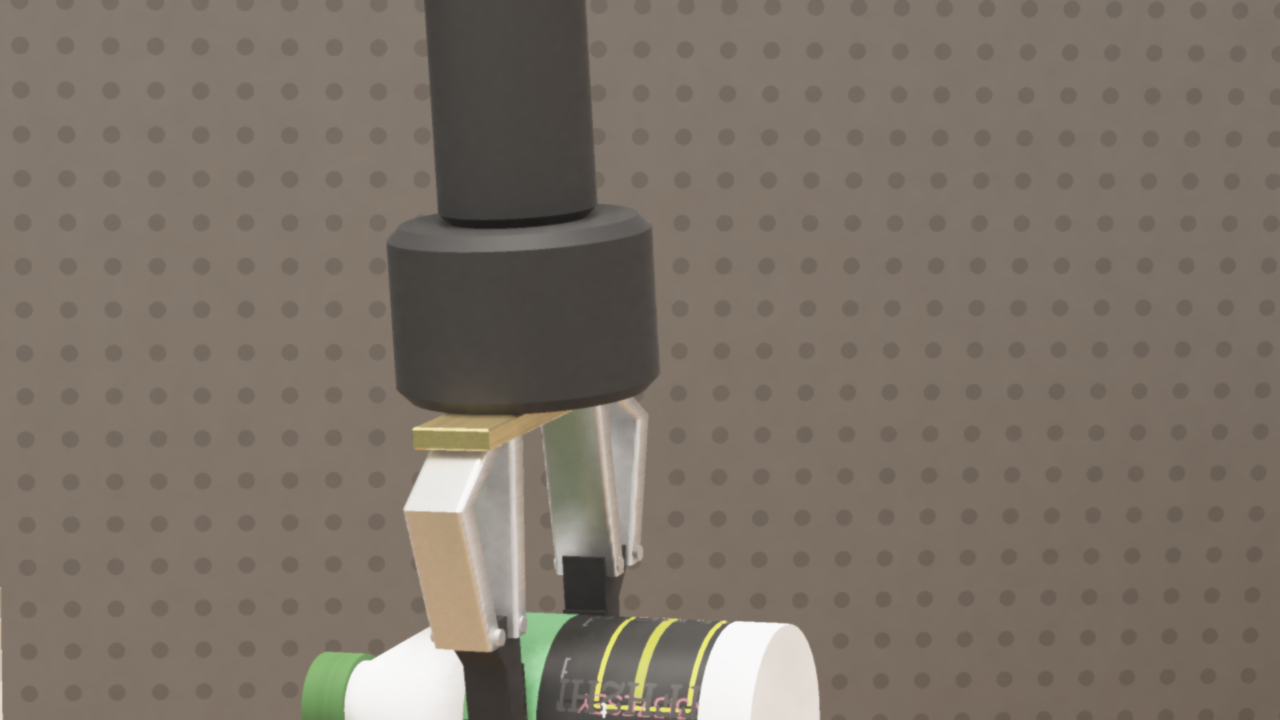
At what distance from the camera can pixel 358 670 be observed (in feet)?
3.29

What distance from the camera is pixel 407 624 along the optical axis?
3.56 meters

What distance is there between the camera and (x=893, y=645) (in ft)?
11.90

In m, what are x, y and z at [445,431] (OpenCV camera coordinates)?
(-0.052, 0.019, 0.926)

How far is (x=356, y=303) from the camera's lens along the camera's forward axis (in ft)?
11.47

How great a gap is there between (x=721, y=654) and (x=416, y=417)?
101.87 inches

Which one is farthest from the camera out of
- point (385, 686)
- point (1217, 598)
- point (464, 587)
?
point (1217, 598)

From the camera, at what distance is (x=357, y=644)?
3.56 meters

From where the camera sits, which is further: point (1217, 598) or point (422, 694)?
point (1217, 598)

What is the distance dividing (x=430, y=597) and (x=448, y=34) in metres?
0.15

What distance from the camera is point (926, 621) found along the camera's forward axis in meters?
3.63

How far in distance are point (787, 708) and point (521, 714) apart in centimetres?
7.4

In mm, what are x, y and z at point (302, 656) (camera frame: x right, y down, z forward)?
(-347, 305, 3555)

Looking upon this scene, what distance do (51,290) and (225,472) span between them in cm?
25.4

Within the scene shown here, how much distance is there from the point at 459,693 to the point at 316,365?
8.366 ft

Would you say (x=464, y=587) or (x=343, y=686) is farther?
(x=343, y=686)

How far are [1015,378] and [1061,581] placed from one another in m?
0.23

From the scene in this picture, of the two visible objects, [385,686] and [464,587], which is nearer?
[464,587]

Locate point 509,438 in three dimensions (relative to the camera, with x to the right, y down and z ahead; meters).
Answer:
(-0.035, 0.021, 0.934)

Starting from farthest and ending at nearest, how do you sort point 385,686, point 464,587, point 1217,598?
point 1217,598, point 385,686, point 464,587

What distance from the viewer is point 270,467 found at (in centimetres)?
351.6

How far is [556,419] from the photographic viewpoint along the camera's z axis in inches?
39.44

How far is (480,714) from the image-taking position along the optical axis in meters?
0.95
